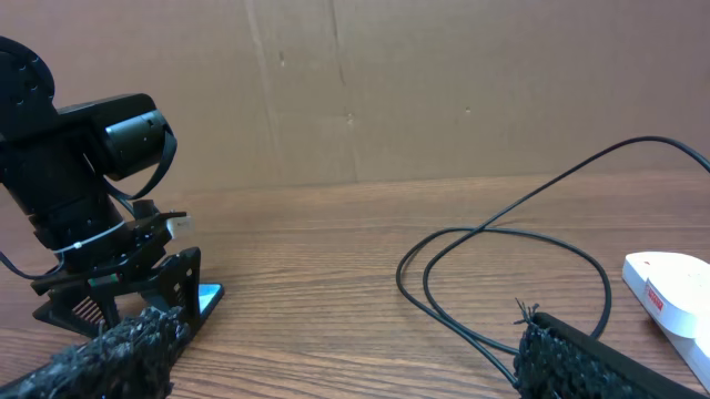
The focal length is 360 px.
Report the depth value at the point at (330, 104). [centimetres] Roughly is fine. It's 60 cm away.
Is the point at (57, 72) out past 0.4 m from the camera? Yep.
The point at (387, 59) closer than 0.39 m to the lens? Nope.
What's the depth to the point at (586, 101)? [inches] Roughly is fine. Approximately 20 in.
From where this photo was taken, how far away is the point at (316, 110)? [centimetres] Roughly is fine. It's roughly 61 cm from the lens.
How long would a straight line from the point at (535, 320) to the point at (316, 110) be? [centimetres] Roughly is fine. Estimated: 56 cm.
